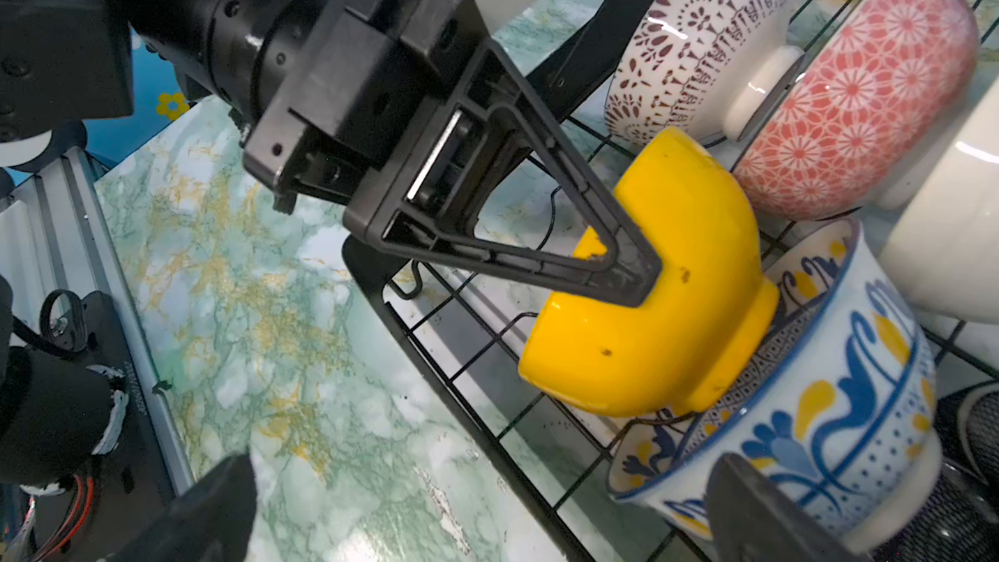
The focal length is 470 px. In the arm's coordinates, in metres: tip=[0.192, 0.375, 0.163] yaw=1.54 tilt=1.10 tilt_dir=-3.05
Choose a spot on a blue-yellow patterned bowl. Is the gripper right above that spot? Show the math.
Blue-yellow patterned bowl: at (822, 407)
Spot straight below the gripper: (545, 535)
Gap right in the picture ≈ 0.081 m
Gap up in the picture ≈ 0.016 m
Picture right, in the arm's axes = (cos(yaw), sin(yaw)) = (cos(1.54), sin(1.54)) = (0.031, 1.000)
Picture up, in the arm's axes = (-sin(yaw), cos(yaw)) = (-1.000, 0.031)
Move = gap right × picture right + gap up × picture up = 0.081 × (0.031, 1.000) + 0.016 × (-1.000, 0.031) = (-0.013, 0.081) m
Target = tip + move = (0.192, 0.375) + (-0.013, 0.081) = (0.179, 0.456) m
Length of the move = √((-0.013)² + 0.081²) = 0.082 m
Lined up (within 0.02 m)? 0.082 ≥ 0.02, so no
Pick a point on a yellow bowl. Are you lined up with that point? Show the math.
Yellow bowl: at (677, 313)
Spot straight below the gripper: (545, 535)
Gap right in the picture ≈ 0.055 m
Gap up in the picture ≈ 0.045 m
Picture right, in the arm's axes = (cos(yaw), sin(yaw)) = (cos(1.54), sin(1.54)) = (0.031, 1.000)
Picture up, in the arm's axes = (-sin(yaw), cos(yaw)) = (-1.000, 0.031)
Move = gap right × picture right + gap up × picture up = 0.055 × (0.031, 1.000) + 0.045 × (-1.000, 0.031) = (-0.043, 0.056) m
Target = tip + move = (0.192, 0.375) + (-0.043, 0.056) = (0.149, 0.431) m
Length of the move = √((-0.043)² + 0.056²) = 0.071 m
Lined up (within 0.02 m)? 0.071 ≥ 0.02, so no
